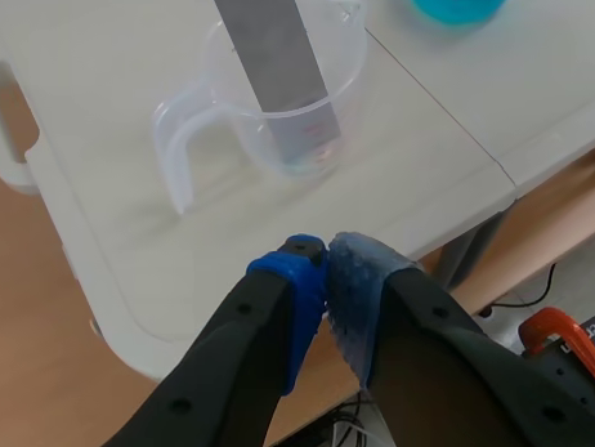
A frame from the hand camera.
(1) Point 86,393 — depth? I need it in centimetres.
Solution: About 50 cm.
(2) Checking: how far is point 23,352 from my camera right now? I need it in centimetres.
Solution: About 52 cm.
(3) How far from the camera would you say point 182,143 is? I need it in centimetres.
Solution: About 29 cm.
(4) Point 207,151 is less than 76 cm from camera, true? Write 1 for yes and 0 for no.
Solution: 1
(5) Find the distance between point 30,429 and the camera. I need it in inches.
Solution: About 19 in.
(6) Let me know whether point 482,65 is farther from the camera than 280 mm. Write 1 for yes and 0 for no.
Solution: 1
